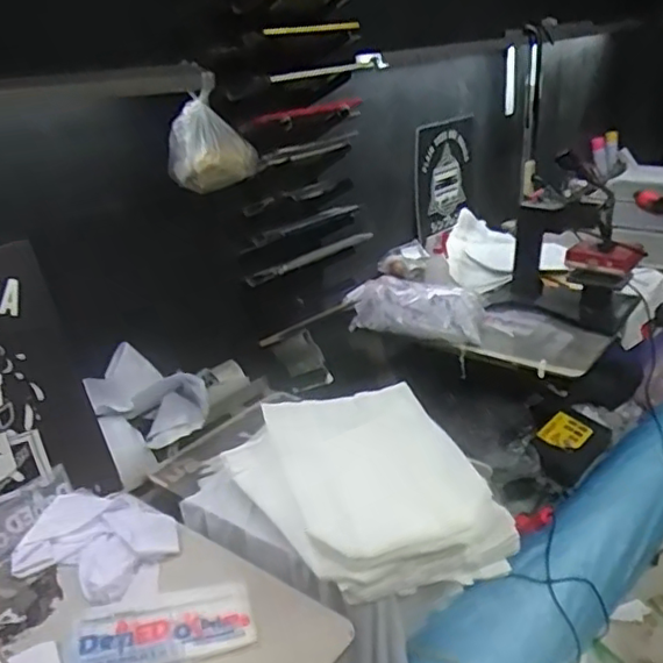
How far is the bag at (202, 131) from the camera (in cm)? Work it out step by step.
Endpoints: (206, 71), (206, 194)
Actual span ≈ 24.3 cm
Span in the image = 194 - 71 = 123 px
Focal length ≈ 680 px
Distance = focal length × actual span / span in the image = 680 × 24.3 / 123 = 134.3 cm
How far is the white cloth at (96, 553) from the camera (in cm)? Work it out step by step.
Endpoints: (12, 552), (180, 552)
Actual span ≈ 27.7 cm
Span in the image = 180 - 12 = 168 px
Distance = focal length × actual span / span in the image = 680 × 27.7 / 168 = 112.1 cm
